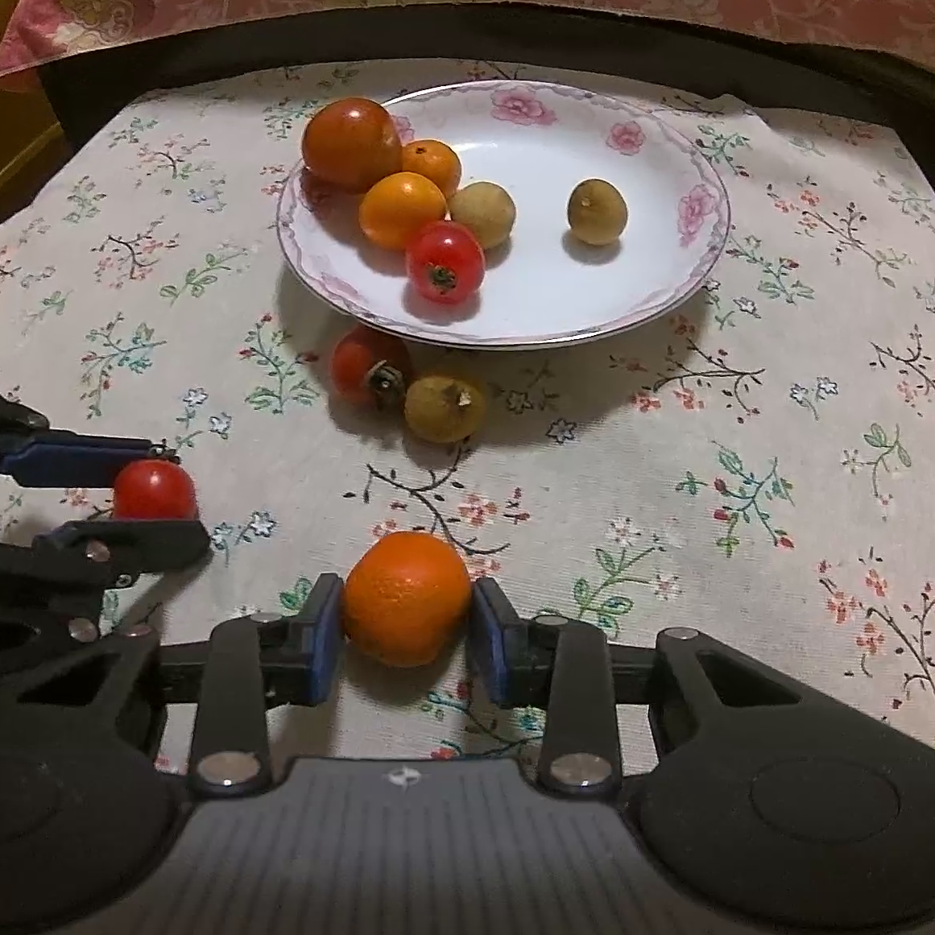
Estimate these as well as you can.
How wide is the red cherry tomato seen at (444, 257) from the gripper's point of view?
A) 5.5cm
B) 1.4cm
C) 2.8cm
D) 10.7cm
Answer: C
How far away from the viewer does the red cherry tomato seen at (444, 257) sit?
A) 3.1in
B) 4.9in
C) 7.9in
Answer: C
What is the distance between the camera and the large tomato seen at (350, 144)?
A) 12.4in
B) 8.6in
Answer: B
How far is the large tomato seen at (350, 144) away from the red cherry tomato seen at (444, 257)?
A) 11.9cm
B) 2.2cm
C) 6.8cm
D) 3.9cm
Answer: C
